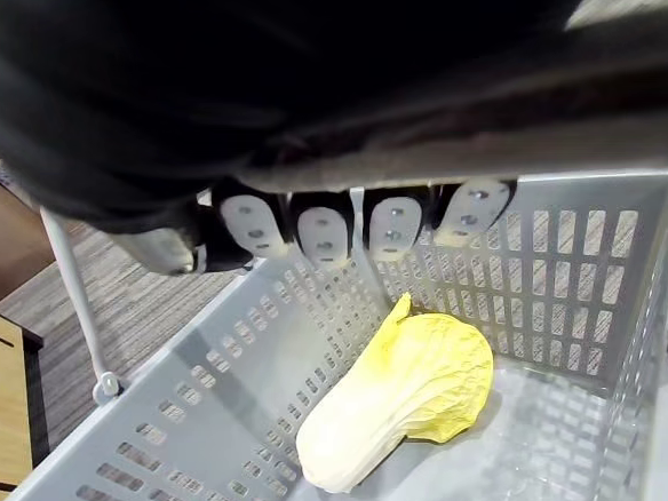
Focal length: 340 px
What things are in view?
Robot hand, basket, leafy vegetable, floor

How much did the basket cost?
The photo can't show what the basket cost.

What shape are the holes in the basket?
They are rounded rectangular slots.

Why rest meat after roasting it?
Resting helps the meat hold on to its juices when it is sliced.

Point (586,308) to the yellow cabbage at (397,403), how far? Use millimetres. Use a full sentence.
Point (586,308) and the yellow cabbage at (397,403) are 145mm apart.

